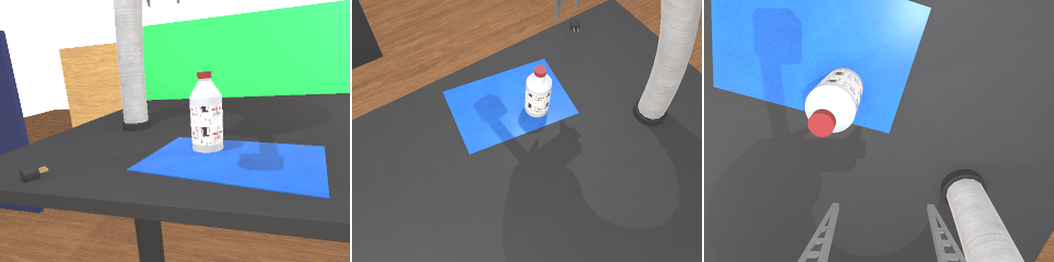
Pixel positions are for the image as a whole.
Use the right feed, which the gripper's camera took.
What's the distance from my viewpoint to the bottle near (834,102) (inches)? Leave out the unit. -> 11
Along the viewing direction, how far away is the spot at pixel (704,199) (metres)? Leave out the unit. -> 0.54
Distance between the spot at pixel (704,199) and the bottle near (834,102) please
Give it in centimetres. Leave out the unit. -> 47
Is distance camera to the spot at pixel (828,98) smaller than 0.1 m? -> no
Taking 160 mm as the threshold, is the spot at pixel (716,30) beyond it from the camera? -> yes
